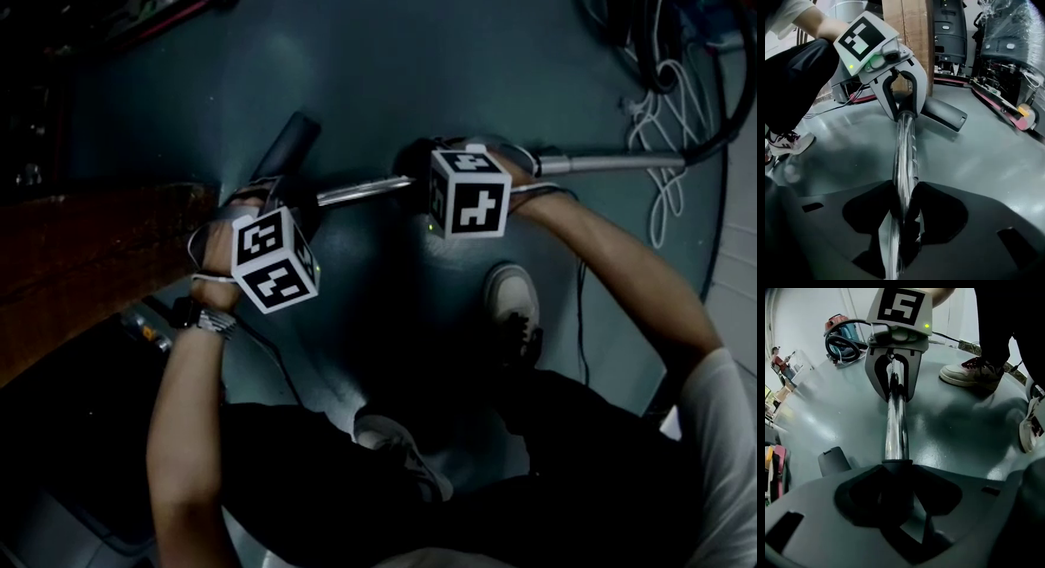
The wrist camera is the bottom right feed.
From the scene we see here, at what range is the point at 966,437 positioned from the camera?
0.18 metres

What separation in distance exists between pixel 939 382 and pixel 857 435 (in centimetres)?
32.9

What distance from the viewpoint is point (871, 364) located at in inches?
4.76

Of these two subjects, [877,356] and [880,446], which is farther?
[880,446]

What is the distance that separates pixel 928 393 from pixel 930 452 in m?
0.18

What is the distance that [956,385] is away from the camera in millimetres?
268

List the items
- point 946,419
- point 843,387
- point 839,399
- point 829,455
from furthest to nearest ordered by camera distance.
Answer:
point 843,387 → point 839,399 → point 946,419 → point 829,455

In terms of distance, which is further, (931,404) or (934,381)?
(934,381)

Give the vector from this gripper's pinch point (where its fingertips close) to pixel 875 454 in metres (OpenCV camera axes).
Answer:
(-0.064, 0.010, 0.061)

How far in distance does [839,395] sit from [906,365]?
31.8 centimetres

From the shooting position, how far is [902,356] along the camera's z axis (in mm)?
116

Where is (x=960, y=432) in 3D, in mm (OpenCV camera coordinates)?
(139, 11, 189)

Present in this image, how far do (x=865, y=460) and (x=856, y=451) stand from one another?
0.04 m

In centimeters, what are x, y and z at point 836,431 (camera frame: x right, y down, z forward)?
(-20.4, 1.2, 20.2)

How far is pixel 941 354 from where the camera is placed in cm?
41.7

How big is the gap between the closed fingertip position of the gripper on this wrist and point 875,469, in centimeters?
4.4

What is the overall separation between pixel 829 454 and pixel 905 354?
8.46 inches

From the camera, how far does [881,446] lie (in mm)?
181

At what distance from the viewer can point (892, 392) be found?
0.14 m

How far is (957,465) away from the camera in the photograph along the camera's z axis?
15.6cm

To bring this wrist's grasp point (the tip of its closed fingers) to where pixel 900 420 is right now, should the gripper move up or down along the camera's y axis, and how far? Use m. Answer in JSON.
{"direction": "up", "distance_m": 0.062}

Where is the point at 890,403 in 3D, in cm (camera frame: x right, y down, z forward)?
(-2.3, -4.0, 13.0)

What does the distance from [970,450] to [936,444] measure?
0.09 m

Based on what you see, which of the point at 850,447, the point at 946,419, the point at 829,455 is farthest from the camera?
the point at 946,419

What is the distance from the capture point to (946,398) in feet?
0.78

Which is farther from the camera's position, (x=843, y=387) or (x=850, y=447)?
(x=843, y=387)

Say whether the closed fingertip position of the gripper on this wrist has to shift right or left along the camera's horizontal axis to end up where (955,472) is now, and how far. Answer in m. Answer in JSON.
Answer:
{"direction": "right", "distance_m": 0.109}
